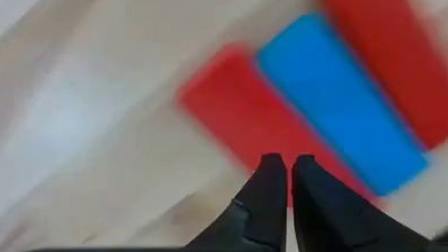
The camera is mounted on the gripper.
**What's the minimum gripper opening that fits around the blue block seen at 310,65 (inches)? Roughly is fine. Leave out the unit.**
1

